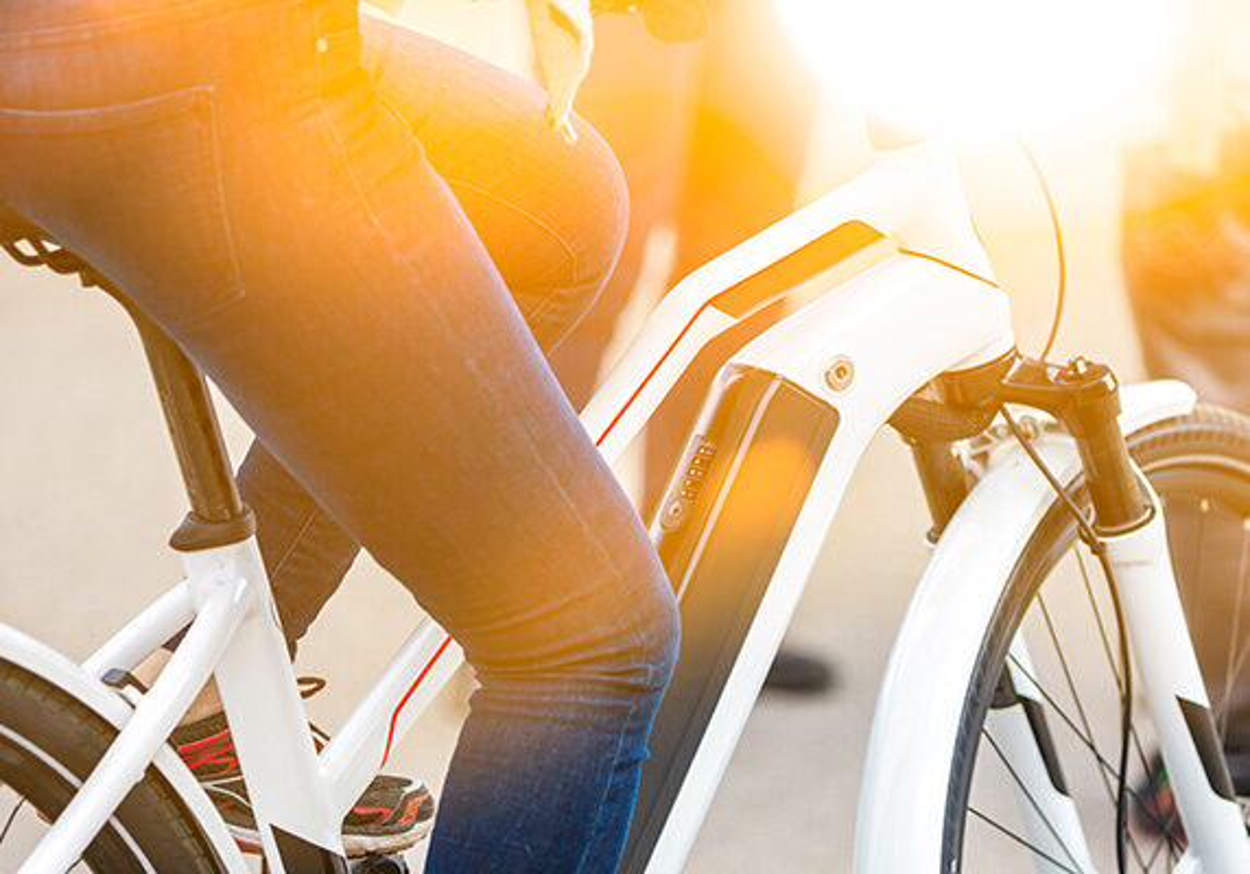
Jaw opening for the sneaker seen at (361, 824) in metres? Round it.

0.1 meters

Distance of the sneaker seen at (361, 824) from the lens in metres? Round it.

1.6 meters

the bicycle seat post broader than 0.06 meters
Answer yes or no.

no

